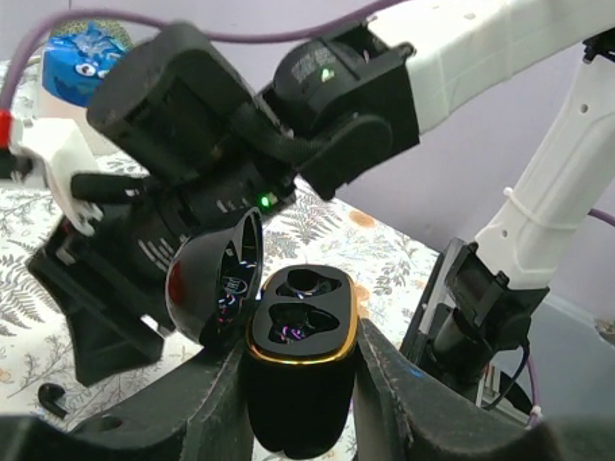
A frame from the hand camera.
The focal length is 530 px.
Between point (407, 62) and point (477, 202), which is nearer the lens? Point (407, 62).
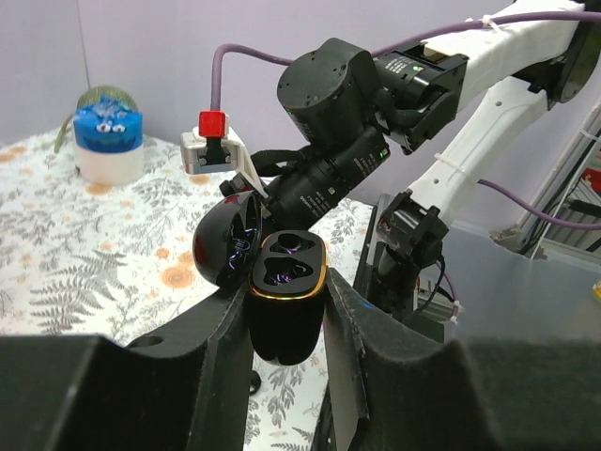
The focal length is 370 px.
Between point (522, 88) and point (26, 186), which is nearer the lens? Point (522, 88).
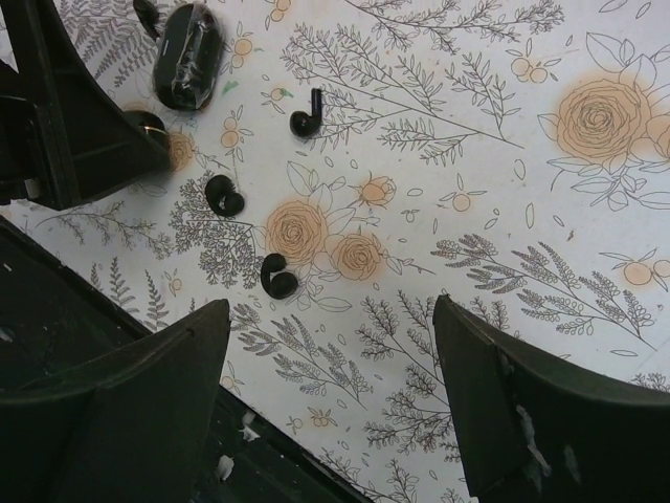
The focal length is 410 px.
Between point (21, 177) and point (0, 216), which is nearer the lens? Point (21, 177).
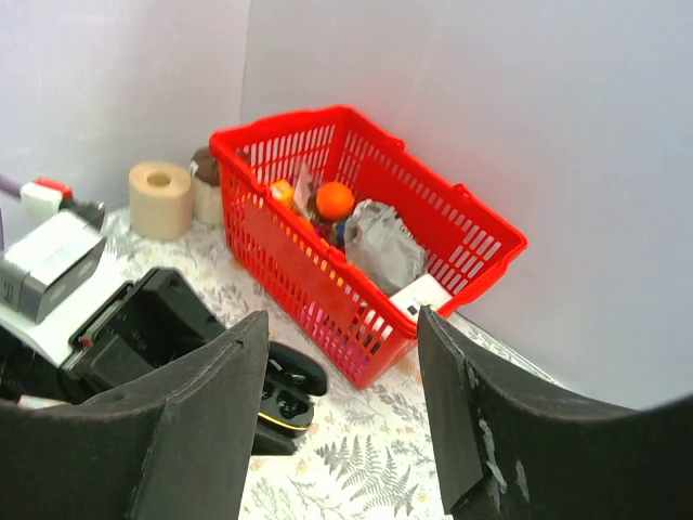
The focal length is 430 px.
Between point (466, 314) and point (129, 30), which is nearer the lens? Point (129, 30).
